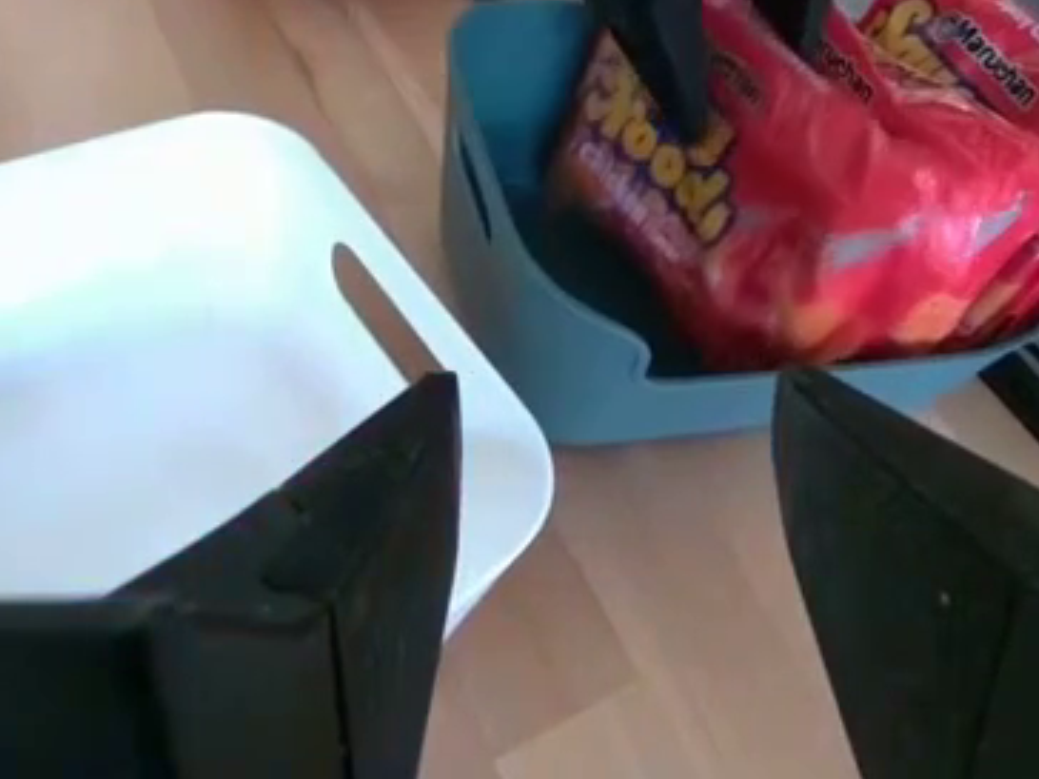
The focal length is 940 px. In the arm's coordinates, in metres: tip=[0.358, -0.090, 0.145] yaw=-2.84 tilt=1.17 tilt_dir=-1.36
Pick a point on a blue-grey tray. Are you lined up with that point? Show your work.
Blue-grey tray: at (532, 312)
Where the gripper would land if lowered straight down: below the picture
Gap right in the picture ≈ 0.012 m
Gap up in the picture ≈ 0.104 m
Picture right, in the arm's axes = (cos(yaw), sin(yaw)) = (cos(-2.84), sin(-2.84)) = (-0.955, -0.297)
Picture up, in the arm's axes = (-sin(yaw), cos(yaw)) = (0.297, -0.955)
Move = gap right * picture right + gap up * picture up = 0.012 * (-0.955, -0.297) + 0.104 * (0.297, -0.955) = (0.019, -0.103) m
Target = tip + move = (0.358, -0.090) + (0.019, -0.103) = (0.377, -0.193) m
Distance to move = sqrt(0.019^2 + (-0.103)^2) = 0.105 m
Lined up (within 0.02 m)? 0.105 >= 0.02, so no
